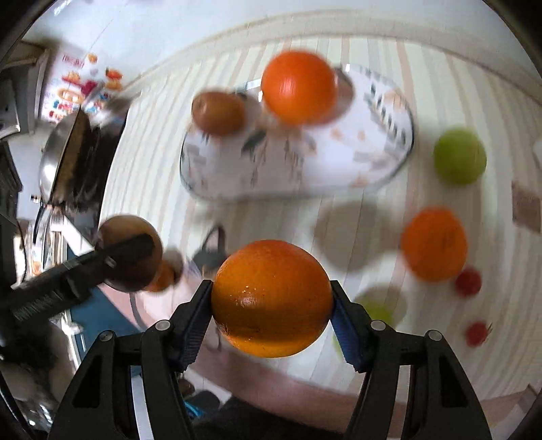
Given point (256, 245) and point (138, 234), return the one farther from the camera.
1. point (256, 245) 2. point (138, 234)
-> 2.
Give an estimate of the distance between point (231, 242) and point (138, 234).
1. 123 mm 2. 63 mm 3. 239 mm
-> 1.
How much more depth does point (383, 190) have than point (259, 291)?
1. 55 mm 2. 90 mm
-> 2.
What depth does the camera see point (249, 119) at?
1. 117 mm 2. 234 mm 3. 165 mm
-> 2.
